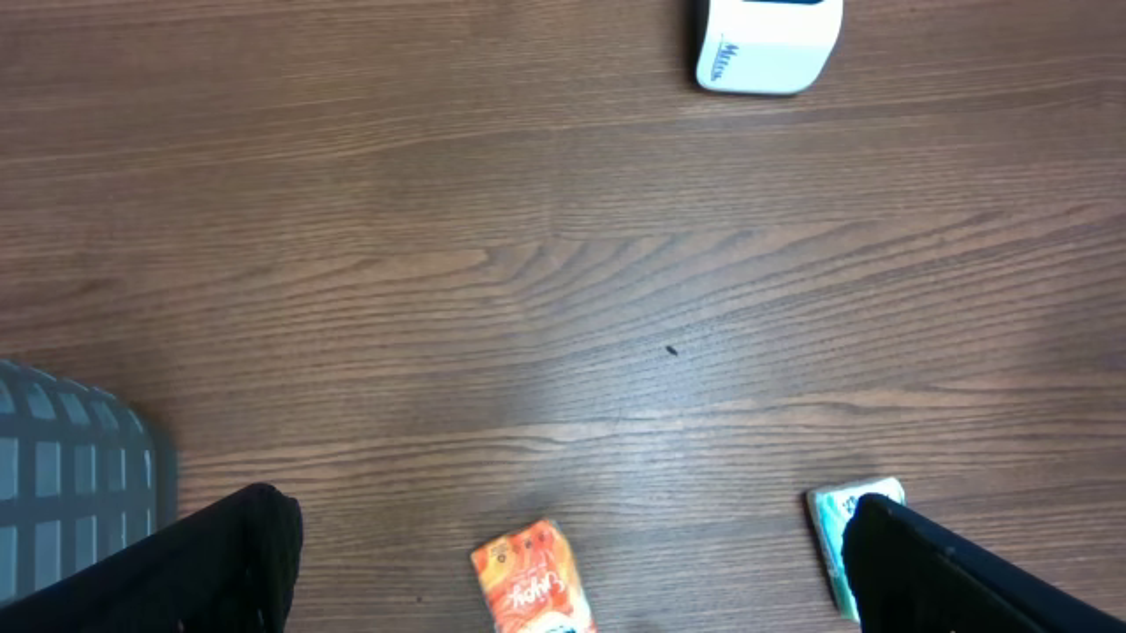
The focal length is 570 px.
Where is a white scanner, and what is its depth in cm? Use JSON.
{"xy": [767, 37], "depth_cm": 38.1}
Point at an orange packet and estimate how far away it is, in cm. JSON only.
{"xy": [525, 561], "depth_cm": 32.3}
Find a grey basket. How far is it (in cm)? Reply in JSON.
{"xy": [88, 463], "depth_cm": 26.1}
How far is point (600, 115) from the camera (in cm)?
42.4
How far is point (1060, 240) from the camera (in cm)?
41.0
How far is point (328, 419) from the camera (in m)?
0.366
